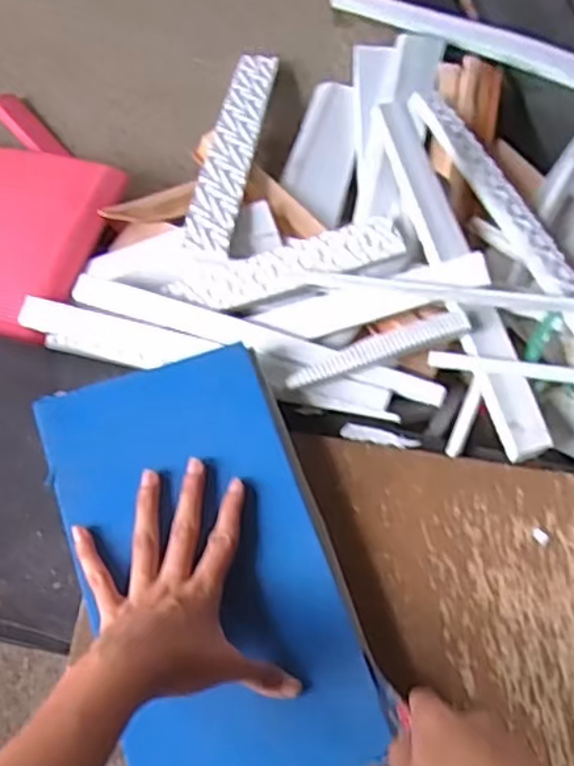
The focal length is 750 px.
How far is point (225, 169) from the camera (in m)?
0.645
